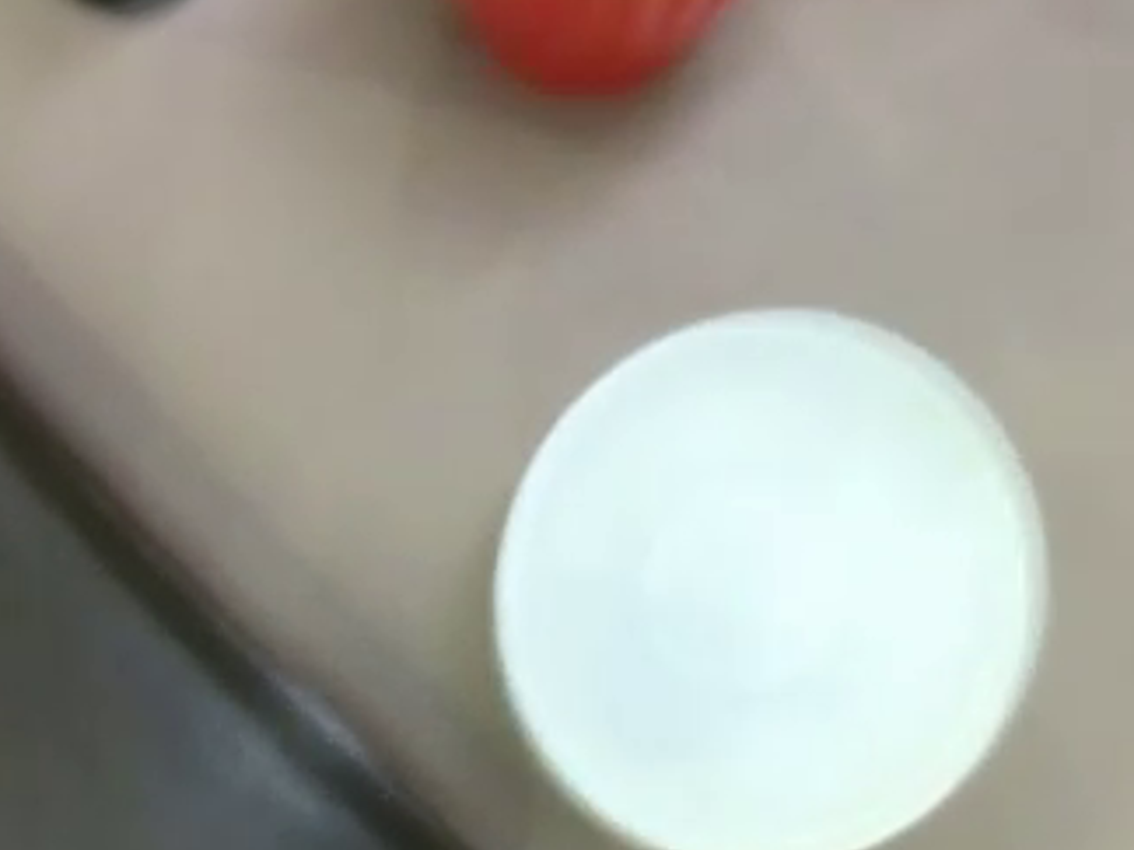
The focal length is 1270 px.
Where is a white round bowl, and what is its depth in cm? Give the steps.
Location: (775, 568)
Endpoints: (567, 794), (967, 393)
Size in pixels = sqrt((967 - 567)^2 + (794 - 393)^2) = 566 px
Physical size ≈ 11.5 cm
Distance = focal length * physical size / size in pixels = 1270 * 11.5 / 566 = 25.8 cm
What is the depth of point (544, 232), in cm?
29.2
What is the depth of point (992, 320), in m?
0.306
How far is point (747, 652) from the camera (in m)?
0.257
